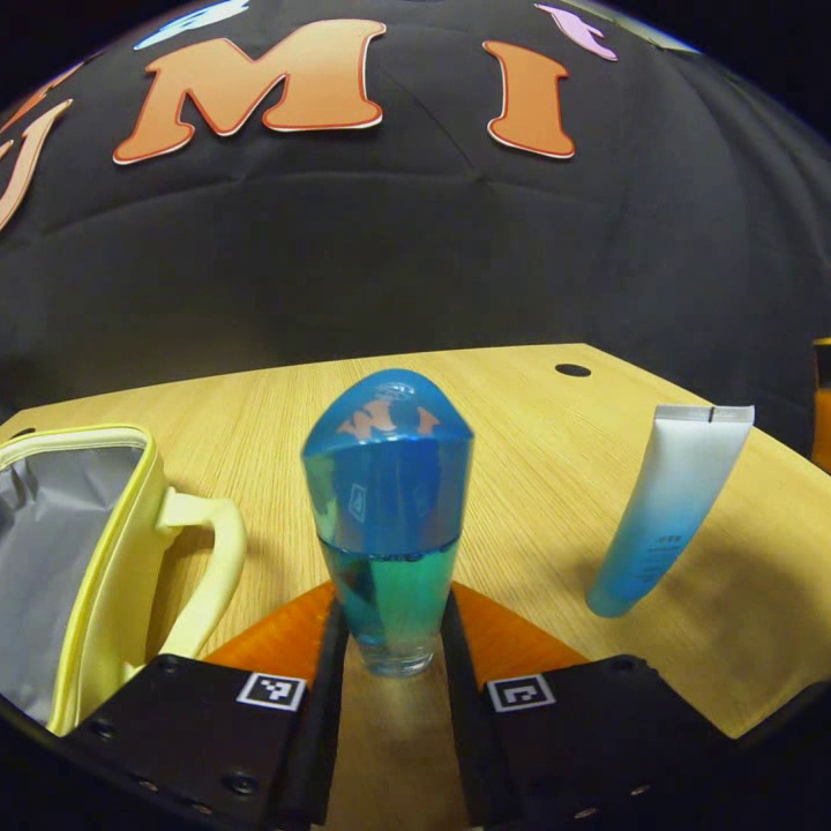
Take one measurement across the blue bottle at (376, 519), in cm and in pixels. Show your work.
Physical size ≈ 3.6 cm
Edge pixels: (314, 511), (459, 531)
Apparent size = √((459 − 314)² + (531 − 511)²) = 146 px
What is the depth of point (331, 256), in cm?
45.5
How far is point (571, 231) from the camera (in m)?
0.495
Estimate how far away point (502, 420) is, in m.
0.363
